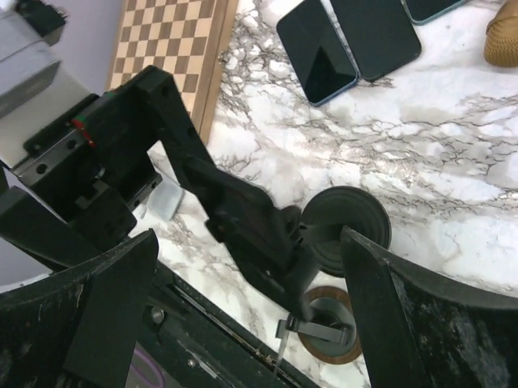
Lining my fingers up with the dark phone at (419,15) takes a sideways move of 190 mm right.
For the fingertips to be even with the dark phone at (419,15), the arm must advance 307 mm.
